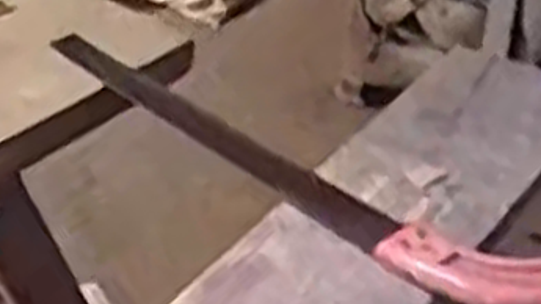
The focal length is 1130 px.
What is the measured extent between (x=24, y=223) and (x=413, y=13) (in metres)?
0.878

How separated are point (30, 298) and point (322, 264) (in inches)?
11.67

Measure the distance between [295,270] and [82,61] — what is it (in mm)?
304

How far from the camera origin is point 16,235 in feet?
2.909

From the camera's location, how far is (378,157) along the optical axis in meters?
0.790

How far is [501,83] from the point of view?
2.812 ft

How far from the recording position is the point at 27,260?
892 mm

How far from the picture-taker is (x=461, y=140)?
80.3 centimetres

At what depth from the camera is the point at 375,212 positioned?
0.742 metres

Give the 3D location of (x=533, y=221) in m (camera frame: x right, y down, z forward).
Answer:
(0.343, 0.091, 1.445)

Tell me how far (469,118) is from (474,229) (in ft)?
0.435

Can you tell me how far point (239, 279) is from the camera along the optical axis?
0.701 metres

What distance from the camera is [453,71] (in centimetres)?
88.6

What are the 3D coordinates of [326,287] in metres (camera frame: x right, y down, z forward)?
(0.034, 0.083, 0.684)

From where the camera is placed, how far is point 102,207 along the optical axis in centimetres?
154.8

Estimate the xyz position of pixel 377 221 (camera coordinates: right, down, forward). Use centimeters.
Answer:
(7.0, 4.6, 73.1)

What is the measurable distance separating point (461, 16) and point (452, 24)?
0.020m
